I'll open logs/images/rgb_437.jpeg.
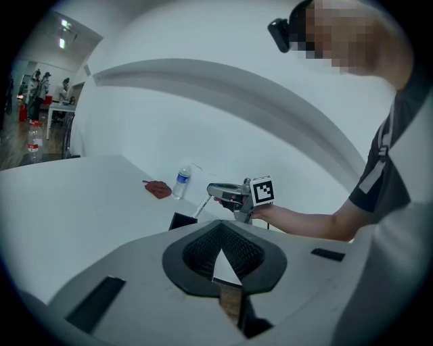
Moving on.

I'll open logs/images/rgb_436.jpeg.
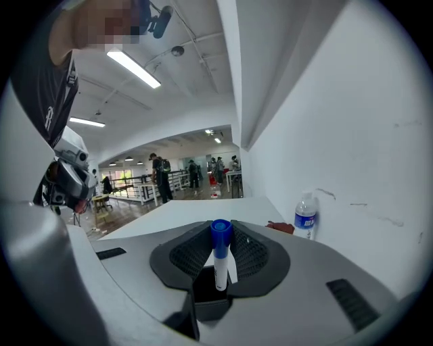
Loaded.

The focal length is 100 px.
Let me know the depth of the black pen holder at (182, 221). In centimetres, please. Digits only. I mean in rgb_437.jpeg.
32.1
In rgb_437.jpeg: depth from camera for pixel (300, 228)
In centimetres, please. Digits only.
24.5
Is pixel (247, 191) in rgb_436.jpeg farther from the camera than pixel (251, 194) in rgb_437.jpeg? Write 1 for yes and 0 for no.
1
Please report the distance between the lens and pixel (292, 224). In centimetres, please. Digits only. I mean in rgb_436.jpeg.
36.4
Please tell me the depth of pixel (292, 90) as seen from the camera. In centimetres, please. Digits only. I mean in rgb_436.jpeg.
24.9
